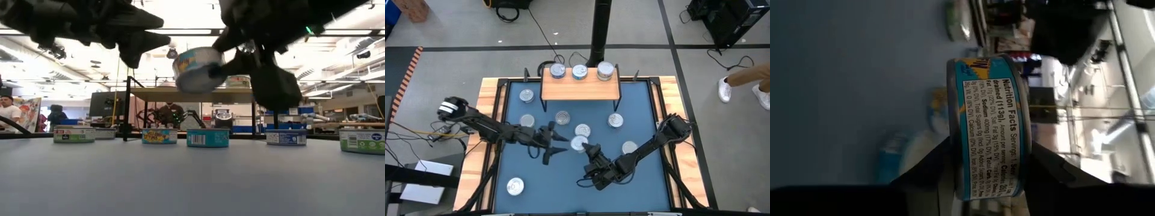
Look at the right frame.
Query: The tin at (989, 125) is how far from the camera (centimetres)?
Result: About 8.0 centimetres
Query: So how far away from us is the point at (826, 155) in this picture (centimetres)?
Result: About 14.8 centimetres
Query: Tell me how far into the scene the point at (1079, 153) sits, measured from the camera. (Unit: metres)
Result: About 3.497 metres
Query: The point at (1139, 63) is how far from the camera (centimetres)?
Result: About 266.1 centimetres
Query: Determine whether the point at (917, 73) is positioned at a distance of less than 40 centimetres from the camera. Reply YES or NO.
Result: YES
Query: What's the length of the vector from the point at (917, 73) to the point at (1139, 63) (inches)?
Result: About 137.4 inches
